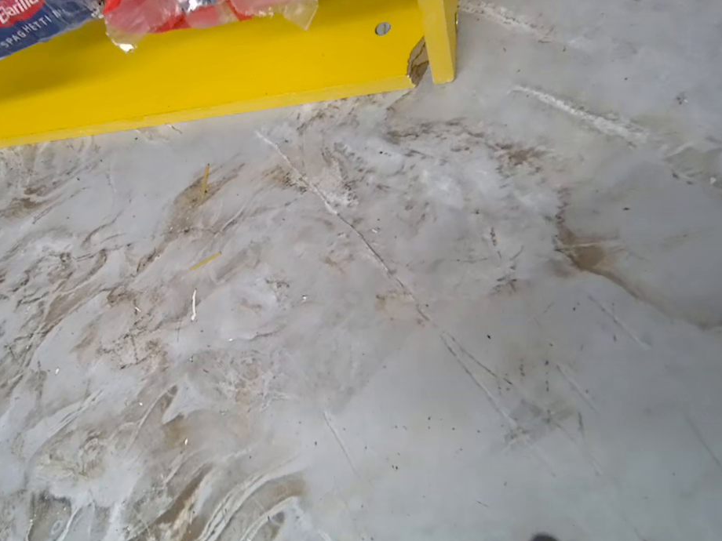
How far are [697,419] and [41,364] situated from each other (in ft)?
1.20

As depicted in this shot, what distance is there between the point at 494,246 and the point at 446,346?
0.06 m

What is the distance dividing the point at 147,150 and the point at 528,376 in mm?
290

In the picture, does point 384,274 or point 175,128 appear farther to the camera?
point 175,128

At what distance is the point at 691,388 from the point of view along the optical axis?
24.8cm

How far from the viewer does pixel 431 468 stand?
0.850 ft

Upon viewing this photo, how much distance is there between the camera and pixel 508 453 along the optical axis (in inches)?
10.00

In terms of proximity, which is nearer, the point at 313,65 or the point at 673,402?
the point at 673,402

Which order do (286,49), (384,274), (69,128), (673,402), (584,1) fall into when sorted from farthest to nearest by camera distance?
(69,128) > (286,49) > (584,1) > (384,274) > (673,402)

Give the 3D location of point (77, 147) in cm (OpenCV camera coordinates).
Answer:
(-23.2, -9.5, 39.4)

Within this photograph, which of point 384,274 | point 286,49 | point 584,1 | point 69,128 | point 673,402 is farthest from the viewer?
point 69,128

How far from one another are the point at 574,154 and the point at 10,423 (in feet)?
1.24

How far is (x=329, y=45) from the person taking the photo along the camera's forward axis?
0.34m

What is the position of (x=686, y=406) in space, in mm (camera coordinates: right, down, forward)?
(129, 52, 246)

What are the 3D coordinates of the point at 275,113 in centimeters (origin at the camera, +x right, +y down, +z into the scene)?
(-6.0, -10.0, 35.1)

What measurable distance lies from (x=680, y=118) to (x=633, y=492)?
0.17 metres

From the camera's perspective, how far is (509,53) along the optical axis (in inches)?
12.64

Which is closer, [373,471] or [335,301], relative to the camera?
[373,471]

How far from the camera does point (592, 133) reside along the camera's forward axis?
0.29 metres

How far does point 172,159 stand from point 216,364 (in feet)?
0.49

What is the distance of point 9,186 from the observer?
402mm

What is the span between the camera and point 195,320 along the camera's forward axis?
12.43 inches

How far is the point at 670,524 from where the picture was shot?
0.23 m
